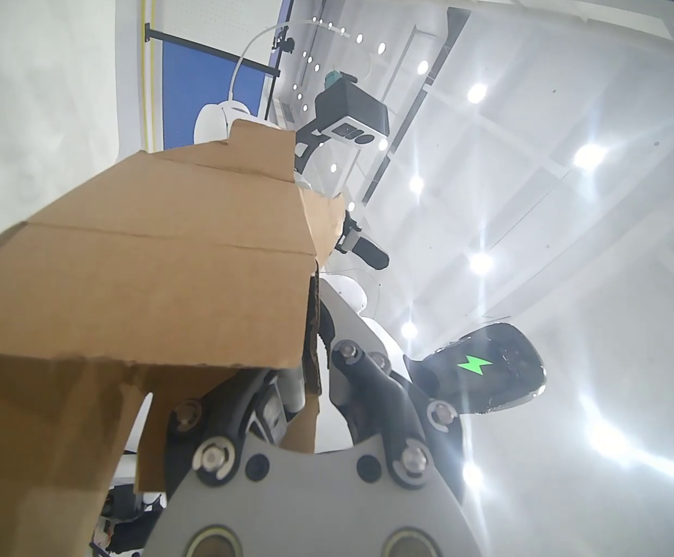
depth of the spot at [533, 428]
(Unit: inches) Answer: Approx. 137.2 inches
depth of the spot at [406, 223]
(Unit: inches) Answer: Approx. 219.0 inches
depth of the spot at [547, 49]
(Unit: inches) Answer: Approx. 147.9 inches
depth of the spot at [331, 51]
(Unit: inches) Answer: Approx. 229.7 inches
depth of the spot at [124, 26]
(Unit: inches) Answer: Approx. 63.6 inches
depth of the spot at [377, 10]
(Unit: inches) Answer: Approx. 211.5 inches
